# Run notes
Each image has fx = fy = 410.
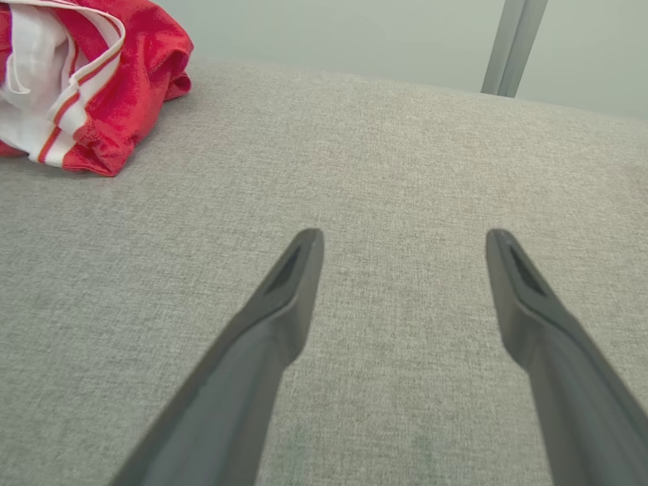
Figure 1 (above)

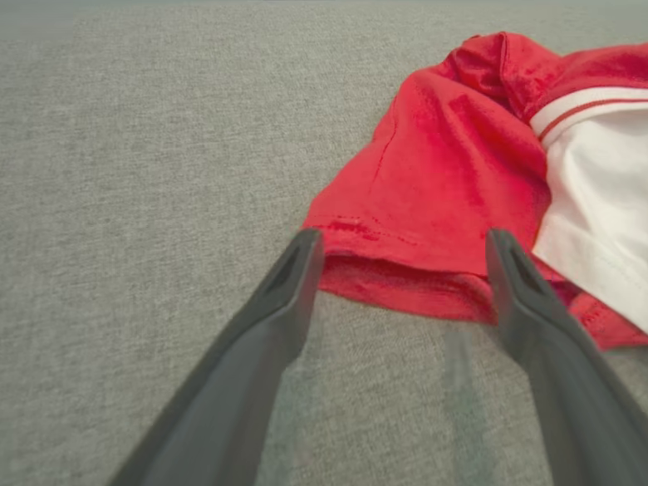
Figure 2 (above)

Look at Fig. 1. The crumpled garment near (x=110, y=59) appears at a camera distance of 26 centimetres.
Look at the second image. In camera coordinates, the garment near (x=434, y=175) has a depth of 16 centimetres.
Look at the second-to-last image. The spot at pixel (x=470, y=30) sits 64 centimetres from the camera.
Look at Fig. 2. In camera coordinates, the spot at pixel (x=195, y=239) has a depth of 15 centimetres.
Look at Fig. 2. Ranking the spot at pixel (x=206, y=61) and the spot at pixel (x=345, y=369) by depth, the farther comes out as the spot at pixel (x=206, y=61).
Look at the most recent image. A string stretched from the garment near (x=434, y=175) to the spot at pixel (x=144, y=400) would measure 13 centimetres.
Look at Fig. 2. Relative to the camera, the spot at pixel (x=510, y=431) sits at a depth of 12 centimetres.
